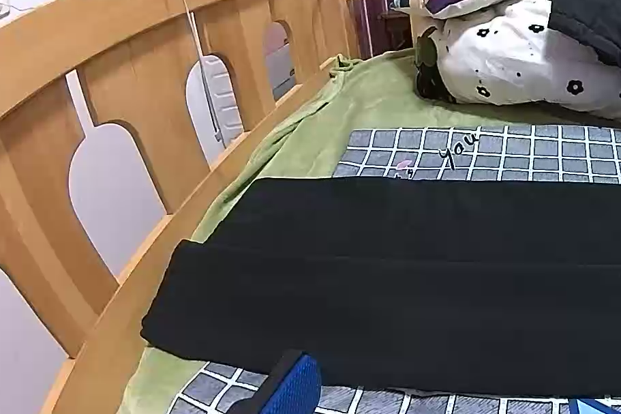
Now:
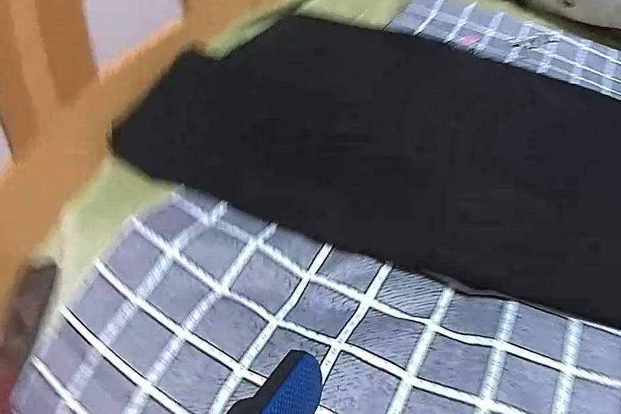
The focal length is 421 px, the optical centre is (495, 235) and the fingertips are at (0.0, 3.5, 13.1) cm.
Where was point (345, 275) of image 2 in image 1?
[332, 403]
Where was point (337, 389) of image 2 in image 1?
out of view
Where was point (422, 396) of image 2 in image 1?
out of view
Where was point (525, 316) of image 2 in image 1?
[463, 405]
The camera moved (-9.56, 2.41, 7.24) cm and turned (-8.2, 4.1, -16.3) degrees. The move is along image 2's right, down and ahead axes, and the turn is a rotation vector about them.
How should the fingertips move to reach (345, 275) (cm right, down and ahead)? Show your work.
Match in image 1: (332, 403)
Lens distortion: too large to triangulate
Depth ≈ 24.4 cm
Right of the camera ≈ -9.1 cm
Down from the camera ≈ 2.5 cm
Offset = (right, down, depth) - fingertips = (-9.1, 2.5, 24.4) - (0.0, 3.5, 13.1) = (-9.1, -1.0, 11.3) cm
Between the fingers? no
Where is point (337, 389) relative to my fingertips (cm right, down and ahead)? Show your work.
Match in image 1: out of view, so can't triangulate
Depth ≈ 19.4 cm
Right of the camera ≈ -8.1 cm
Down from the camera ≈ 7.9 cm
Offset = (right, down, depth) - fingertips = (-8.1, 7.9, 19.4) - (0.0, 3.5, 13.1) = (-8.1, 4.4, 6.3) cm
Between the fingers? no
